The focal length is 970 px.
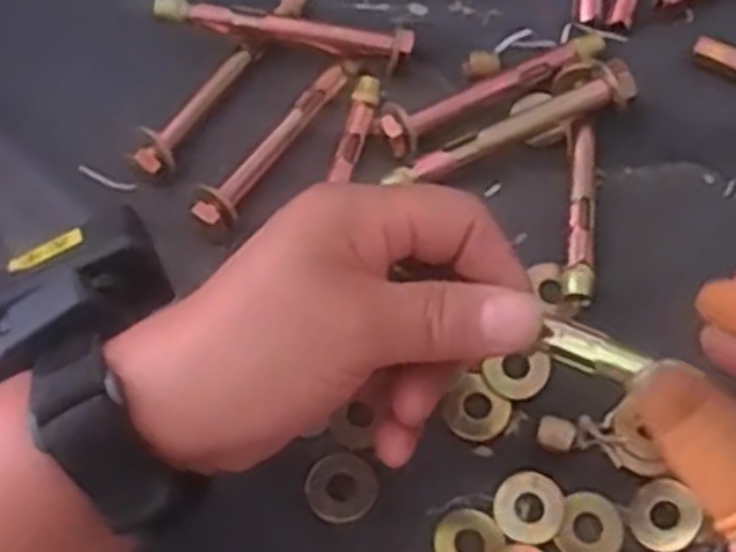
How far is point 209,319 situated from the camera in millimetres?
262

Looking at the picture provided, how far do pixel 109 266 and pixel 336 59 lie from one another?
0.522 feet

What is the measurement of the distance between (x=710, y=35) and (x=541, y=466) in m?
0.199

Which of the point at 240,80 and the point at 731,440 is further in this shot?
the point at 240,80

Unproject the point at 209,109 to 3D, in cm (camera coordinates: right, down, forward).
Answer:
(-6.7, -7.0, 40.4)

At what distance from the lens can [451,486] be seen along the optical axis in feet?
1.118

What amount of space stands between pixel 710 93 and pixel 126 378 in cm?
27.1

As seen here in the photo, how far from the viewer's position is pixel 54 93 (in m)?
0.406

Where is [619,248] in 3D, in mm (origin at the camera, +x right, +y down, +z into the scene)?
(100, -11, 387)

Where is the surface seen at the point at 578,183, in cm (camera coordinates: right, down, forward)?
(8.2, -3.6, 37.8)

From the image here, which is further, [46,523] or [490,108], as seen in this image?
[490,108]

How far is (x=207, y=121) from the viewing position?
404mm

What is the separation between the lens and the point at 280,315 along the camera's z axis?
26.1cm

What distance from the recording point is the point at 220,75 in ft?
1.323

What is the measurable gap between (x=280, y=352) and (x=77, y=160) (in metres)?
0.183

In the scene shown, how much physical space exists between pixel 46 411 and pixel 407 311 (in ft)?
0.331

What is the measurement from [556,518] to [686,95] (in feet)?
0.602

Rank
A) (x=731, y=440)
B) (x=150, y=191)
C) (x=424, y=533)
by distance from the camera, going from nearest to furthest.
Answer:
1. (x=731, y=440)
2. (x=424, y=533)
3. (x=150, y=191)

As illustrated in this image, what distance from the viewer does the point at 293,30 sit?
40.1 cm

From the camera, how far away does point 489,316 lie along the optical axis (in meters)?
0.278

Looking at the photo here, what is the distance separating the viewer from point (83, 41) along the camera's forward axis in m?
0.415

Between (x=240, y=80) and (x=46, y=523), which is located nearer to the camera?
(x=46, y=523)

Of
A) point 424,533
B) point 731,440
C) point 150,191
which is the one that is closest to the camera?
point 731,440
